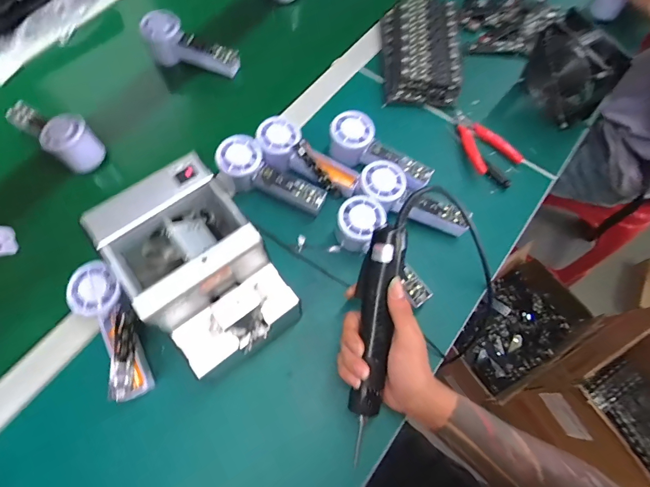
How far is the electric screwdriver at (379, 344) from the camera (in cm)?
39.4
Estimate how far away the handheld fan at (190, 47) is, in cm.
61.2
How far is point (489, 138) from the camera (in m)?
0.538
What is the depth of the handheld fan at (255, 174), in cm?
50.3
